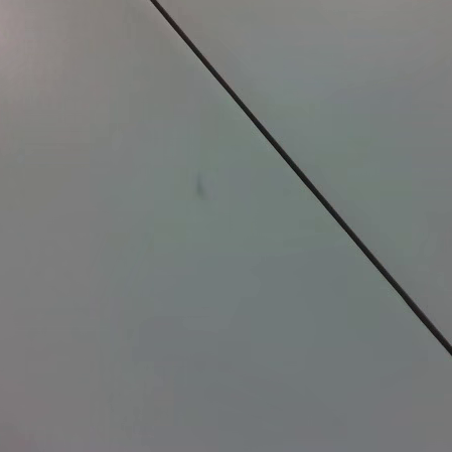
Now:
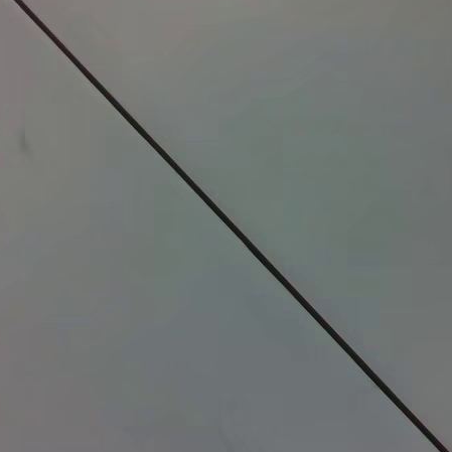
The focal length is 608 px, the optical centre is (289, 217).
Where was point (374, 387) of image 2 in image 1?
out of view
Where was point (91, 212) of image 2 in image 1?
[259, 261]
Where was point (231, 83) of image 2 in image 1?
[398, 142]
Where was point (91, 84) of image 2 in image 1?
[264, 138]
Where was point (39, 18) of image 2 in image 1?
[221, 76]
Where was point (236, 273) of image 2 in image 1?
[396, 332]
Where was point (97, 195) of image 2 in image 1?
[265, 245]
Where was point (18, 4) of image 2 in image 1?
[203, 63]
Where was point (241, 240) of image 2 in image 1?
[403, 299]
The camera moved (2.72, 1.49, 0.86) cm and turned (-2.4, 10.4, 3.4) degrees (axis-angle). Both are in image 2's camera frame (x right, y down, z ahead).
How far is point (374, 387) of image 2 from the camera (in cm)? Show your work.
In image 1: out of view, so can't triangulate
Estimated depth ~ 28.5 cm
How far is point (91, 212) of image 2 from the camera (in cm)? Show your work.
In image 1: (259, 261)
Lens distortion: small
Corrected for the turn = (259, 261) rotated by (2.4, -10.4, -3.4) degrees = (148, 241)
Parallax in x = 148 - 91 = 57 px
Pixels from centre = 148 - 289 = -141 px
Depth = (focal length * move right - pixels from centre * move ahead) / parallax = (608 * 2.72 - (-141) * 0.86) / 57 = (1653.76 - (-121.26)) / 57 = 1775.02 / 57 = 31.1 cm
